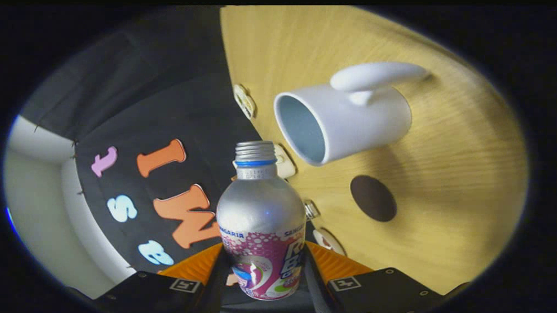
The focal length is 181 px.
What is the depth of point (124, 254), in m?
0.726
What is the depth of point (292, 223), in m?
0.107
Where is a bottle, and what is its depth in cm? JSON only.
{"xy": [261, 224], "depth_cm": 10.0}
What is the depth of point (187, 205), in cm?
75.0
